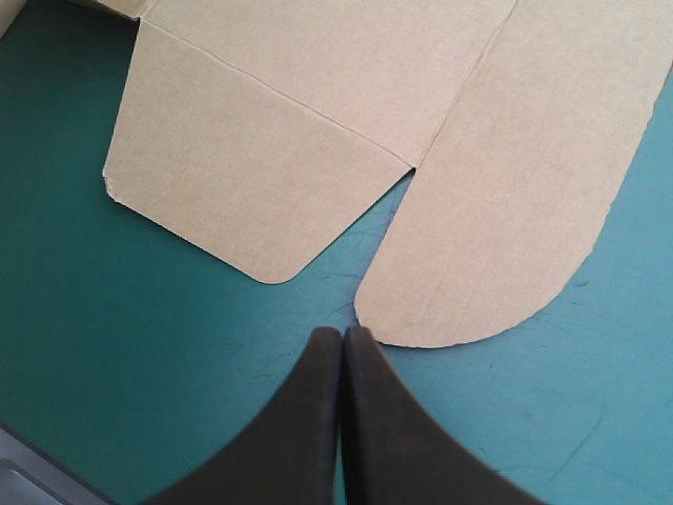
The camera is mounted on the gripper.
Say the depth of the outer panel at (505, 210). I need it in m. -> 0.24 m
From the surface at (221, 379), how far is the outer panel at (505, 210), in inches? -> 6 in
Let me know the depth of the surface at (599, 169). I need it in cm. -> 24 cm
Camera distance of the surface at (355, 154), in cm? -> 25 cm
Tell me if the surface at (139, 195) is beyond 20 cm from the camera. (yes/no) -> yes
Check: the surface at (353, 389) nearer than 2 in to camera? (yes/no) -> no
